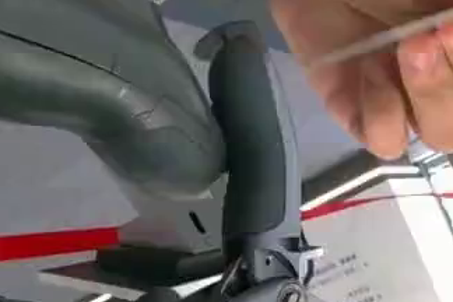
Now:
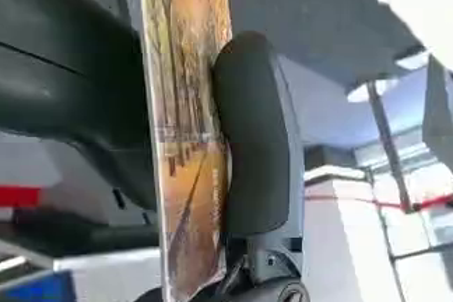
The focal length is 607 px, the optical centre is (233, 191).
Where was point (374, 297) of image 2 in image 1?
[449, 292]
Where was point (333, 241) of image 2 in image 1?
[398, 241]
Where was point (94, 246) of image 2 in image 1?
[176, 276]
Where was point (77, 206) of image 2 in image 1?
[154, 238]
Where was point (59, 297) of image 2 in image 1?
out of view
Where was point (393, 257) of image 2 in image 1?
out of view
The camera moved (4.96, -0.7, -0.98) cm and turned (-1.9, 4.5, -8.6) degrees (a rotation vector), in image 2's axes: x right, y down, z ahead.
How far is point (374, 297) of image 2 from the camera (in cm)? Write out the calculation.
In image 1: (449, 292)
Lens distortion: small
Corrected for the turn = (449, 292) rotated by (1.9, -4.5, 8.6) degrees = (380, 296)
Shift in x = 380 - 374 = 6 px, too small to triangulate
Estimated depth ~ 480.3 cm
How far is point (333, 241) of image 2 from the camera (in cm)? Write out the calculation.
In image 1: (398, 241)
Lens distortion: small
Corrected for the turn = (398, 241) rotated by (1.9, -4.5, 8.6) degrees = (340, 240)
Shift in x = 340 - 333 = 7 px, too small to triangulate
Estimated depth ~ 487.8 cm
